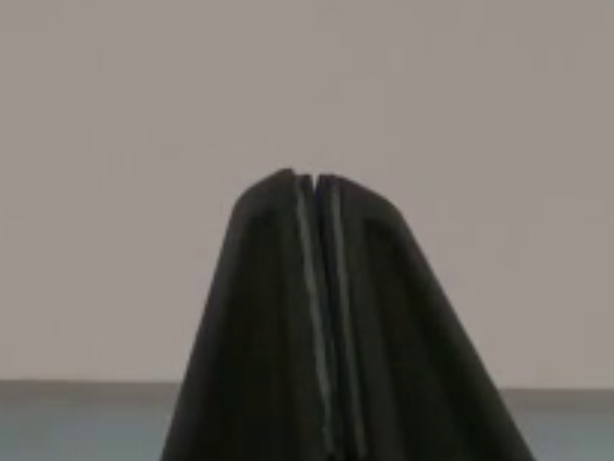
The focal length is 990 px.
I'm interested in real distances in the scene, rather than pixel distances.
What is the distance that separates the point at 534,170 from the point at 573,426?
0.113 meters

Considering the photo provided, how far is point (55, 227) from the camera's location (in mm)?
398

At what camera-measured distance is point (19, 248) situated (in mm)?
391

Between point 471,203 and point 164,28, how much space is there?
0.177 m

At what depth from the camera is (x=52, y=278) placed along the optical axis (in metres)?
0.383

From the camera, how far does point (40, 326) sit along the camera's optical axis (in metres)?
0.368

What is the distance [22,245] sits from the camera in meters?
0.392

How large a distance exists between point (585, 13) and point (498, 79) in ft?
0.226

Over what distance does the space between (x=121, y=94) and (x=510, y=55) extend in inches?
7.22

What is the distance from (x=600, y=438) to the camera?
37.4 centimetres

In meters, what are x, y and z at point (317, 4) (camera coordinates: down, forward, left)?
(-0.113, 0.495, -0.003)

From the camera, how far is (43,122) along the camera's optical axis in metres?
0.438

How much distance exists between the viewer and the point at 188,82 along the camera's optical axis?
1.497ft

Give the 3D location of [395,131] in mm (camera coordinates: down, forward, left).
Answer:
(-44, 439, -37)

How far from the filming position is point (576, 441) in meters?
0.373

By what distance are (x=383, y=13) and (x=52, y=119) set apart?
0.172 m

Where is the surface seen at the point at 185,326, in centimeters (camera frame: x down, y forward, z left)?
(3.6, 37.0, 4.7)
